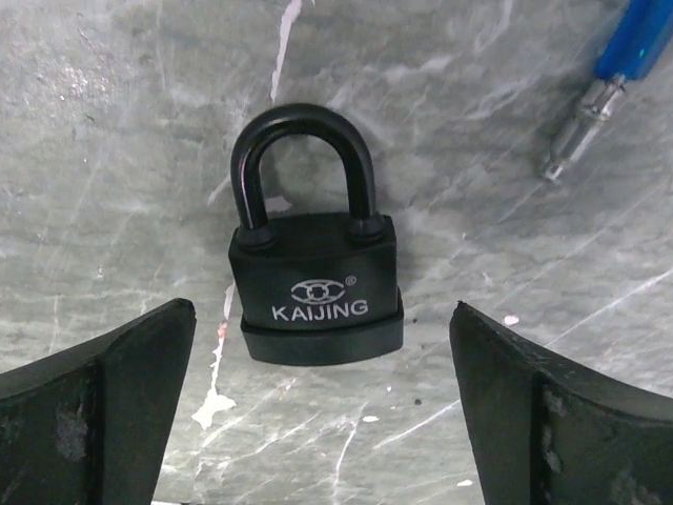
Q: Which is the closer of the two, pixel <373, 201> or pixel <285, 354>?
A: Pixel <373, 201>.
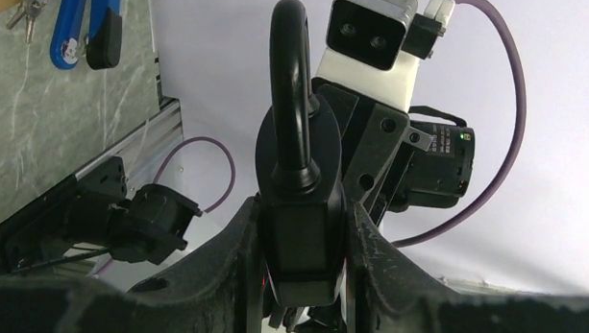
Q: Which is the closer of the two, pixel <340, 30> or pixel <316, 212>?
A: Pixel <316, 212>.
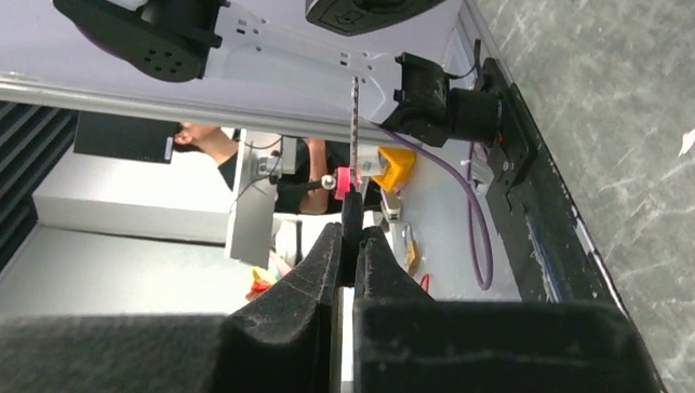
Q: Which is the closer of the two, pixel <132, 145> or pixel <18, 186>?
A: Pixel <132, 145>.
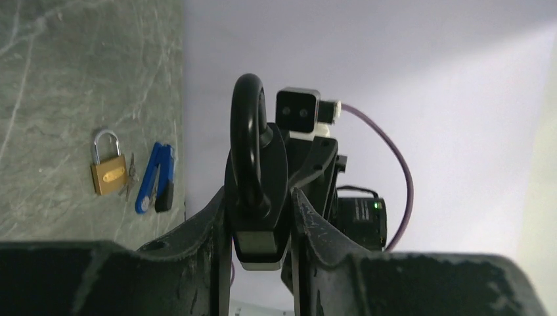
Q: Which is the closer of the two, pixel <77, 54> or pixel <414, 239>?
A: Pixel <77, 54>.
